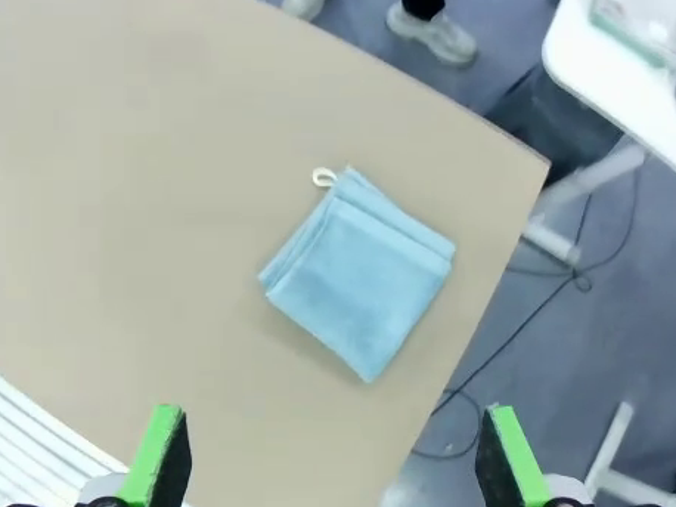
The camera is separated from point (433, 220) by 64.9 centimetres.
Point (356, 271) and point (567, 260) differ in depth, and the closer of them is point (356, 271).
In camera coordinates, point (635, 238) has a depth of 162.3 centimetres.
The photo places point (573, 185) at a depth of 114.5 centimetres.
